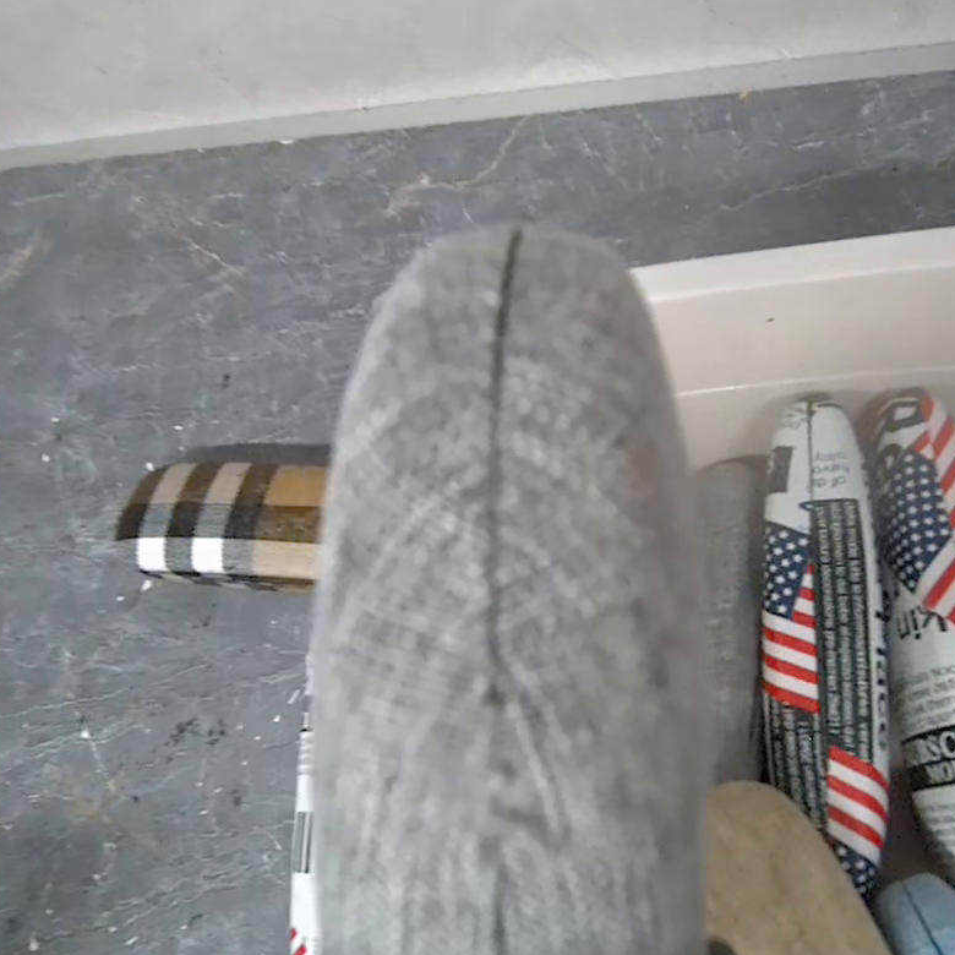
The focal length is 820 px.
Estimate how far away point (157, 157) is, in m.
0.568
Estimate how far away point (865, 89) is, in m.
0.483
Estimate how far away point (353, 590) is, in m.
0.064
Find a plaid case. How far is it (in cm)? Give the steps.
Pixel: (216, 519)
Edge pixels: (220, 460), (220, 582)
Size in pixels = 582 - 460 = 122 px
True size ≈ 6.1 cm
Distance = focal length * true size / size in pixels = 820 * 6.1 / 122 = 41.0 cm
